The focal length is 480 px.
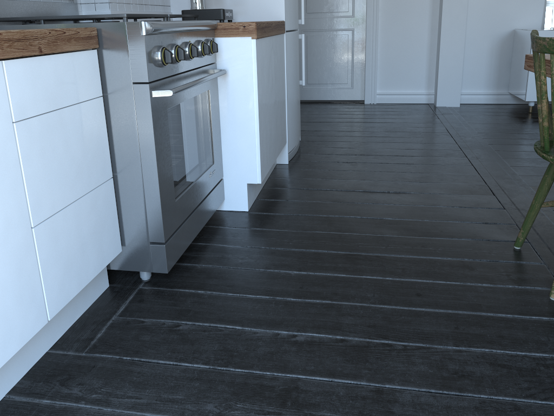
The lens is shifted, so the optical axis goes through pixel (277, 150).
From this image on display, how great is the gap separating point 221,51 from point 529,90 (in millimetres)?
3281

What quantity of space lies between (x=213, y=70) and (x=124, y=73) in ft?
2.15

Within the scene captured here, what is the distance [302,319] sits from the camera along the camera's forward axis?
146 centimetres

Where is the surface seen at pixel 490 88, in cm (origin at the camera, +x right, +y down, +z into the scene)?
(216, -63, 482)

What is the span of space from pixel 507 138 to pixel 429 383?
272cm

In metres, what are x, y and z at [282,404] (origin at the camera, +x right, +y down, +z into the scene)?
(0.01, 0.60, 1.14)

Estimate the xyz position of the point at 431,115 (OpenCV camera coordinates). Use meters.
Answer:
(1.42, -0.33, 4.39)

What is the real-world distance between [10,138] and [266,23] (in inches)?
56.4

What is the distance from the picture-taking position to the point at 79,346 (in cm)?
136

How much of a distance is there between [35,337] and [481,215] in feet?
6.00

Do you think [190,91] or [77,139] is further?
[190,91]

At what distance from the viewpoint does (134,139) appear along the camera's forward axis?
1.52 metres

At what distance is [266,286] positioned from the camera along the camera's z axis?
64.6 inches

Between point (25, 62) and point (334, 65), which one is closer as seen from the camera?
point (25, 62)

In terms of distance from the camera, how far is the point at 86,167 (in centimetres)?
140

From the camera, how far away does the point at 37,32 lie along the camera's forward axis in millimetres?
1170

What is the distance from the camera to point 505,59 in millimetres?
4721

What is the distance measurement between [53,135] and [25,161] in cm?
12

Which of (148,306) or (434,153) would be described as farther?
(434,153)

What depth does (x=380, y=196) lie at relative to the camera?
2.43 metres

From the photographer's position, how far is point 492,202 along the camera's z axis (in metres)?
2.32

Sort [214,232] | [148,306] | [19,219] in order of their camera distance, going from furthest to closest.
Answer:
[214,232] → [148,306] → [19,219]

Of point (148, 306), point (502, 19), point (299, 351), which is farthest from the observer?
point (502, 19)
